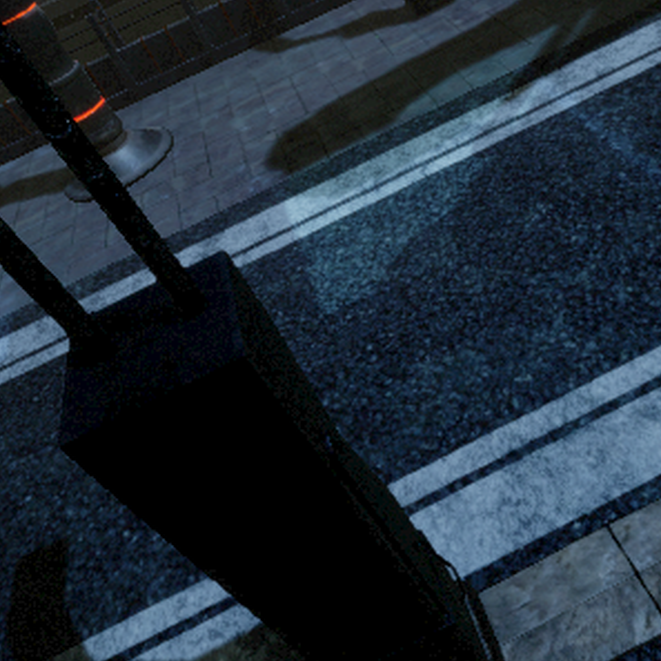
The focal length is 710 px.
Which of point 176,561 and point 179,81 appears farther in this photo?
point 179,81

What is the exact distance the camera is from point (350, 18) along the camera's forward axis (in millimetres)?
9576

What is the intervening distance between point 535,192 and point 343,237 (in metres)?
1.69

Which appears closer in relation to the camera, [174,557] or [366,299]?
[174,557]

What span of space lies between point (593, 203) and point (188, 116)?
594 centimetres

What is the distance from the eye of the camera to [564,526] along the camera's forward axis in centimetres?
376

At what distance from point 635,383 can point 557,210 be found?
1770 millimetres

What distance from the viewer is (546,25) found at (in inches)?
289

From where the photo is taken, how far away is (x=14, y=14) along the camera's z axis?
757 cm

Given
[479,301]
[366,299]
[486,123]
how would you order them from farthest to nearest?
[486,123]
[366,299]
[479,301]

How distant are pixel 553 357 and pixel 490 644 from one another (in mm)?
1831

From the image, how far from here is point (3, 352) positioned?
7.12 m

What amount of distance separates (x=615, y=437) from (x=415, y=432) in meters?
1.22

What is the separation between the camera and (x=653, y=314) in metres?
4.32

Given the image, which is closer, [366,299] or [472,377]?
[472,377]

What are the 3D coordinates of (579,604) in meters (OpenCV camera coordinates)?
(1.21, 1.29, 3.44)

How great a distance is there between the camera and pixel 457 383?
4.63 metres

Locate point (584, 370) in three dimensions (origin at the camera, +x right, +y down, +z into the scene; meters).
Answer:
(1.58, 0.23, 4.28)

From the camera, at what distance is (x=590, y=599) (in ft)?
11.2

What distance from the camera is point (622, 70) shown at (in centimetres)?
621

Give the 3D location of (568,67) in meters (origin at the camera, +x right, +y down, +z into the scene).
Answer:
(2.38, -2.62, 6.59)

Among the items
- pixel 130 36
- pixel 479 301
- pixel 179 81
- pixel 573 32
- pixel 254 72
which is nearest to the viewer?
pixel 479 301

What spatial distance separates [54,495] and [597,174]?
472cm
